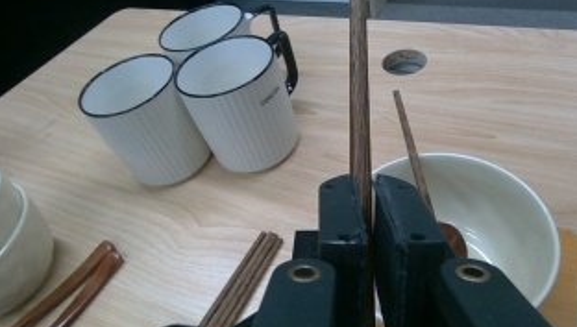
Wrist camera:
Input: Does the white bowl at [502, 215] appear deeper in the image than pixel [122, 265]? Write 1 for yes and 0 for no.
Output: 0
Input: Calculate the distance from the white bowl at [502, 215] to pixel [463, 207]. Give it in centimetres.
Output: 3
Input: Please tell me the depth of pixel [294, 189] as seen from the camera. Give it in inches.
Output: 14
